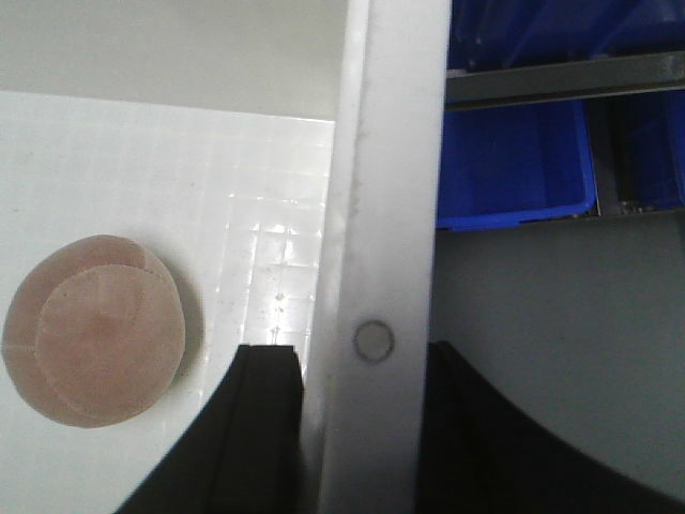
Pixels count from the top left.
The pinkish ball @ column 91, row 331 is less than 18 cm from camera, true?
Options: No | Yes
No
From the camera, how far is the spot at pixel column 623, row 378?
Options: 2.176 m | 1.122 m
1.122 m
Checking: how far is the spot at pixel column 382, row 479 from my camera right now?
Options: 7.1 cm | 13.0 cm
7.1 cm
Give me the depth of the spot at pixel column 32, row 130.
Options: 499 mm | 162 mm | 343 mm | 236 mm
343 mm
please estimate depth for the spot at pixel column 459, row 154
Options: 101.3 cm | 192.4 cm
101.3 cm
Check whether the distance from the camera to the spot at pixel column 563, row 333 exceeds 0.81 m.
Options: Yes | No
Yes
